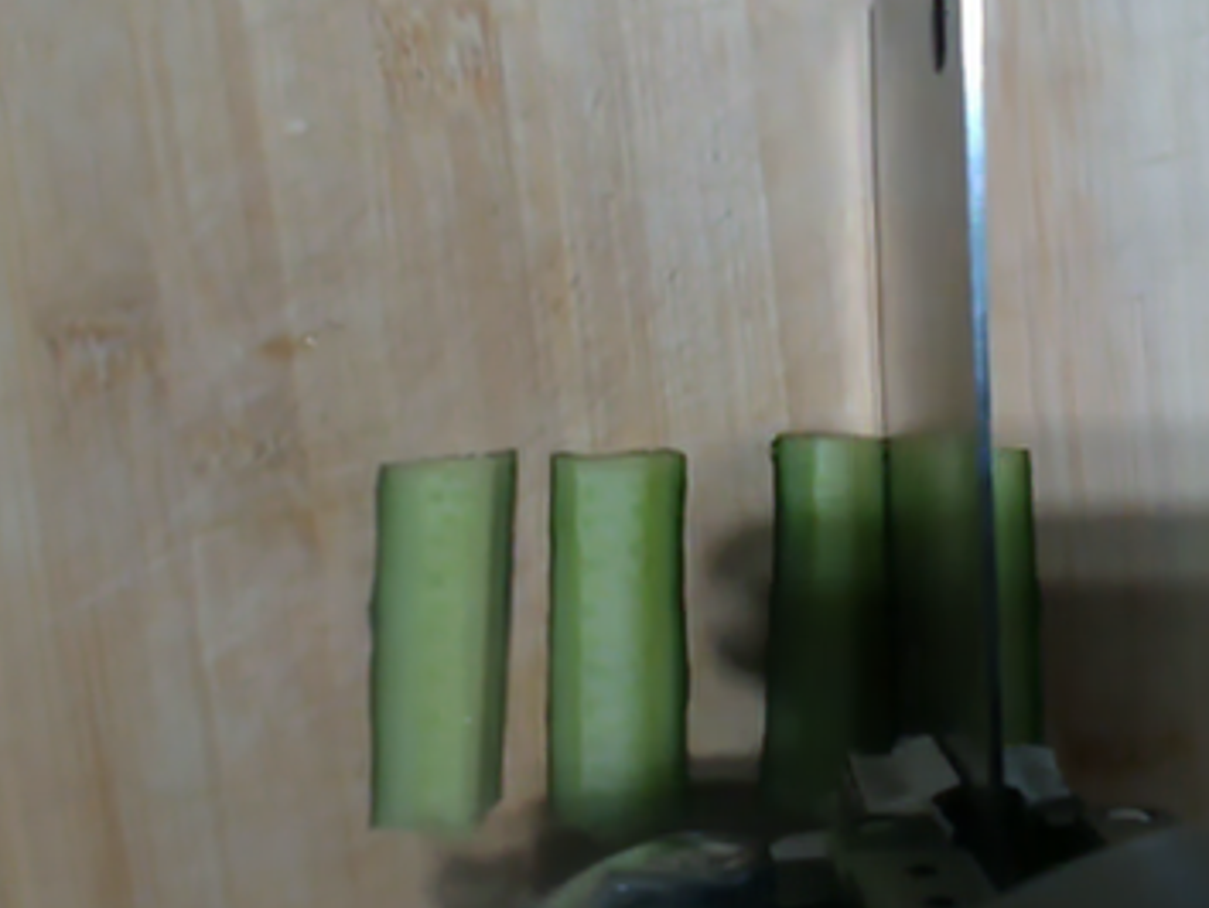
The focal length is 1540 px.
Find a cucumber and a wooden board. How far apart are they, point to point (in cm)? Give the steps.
Cucumber: pixel (442, 582), depth ≈ 24.4 cm
Wooden board: pixel (329, 124), depth ≈ 24.9 cm
Offset across the image ≈ 7.6 cm
Depth offset = 24.9 − 24.4 = 0.5 cm
Distance = √(offset across the image² + depth offset²) = √(7.6² + 0.5²) = 7.6 cm
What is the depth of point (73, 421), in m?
0.25
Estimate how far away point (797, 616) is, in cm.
24.5
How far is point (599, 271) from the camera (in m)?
0.25
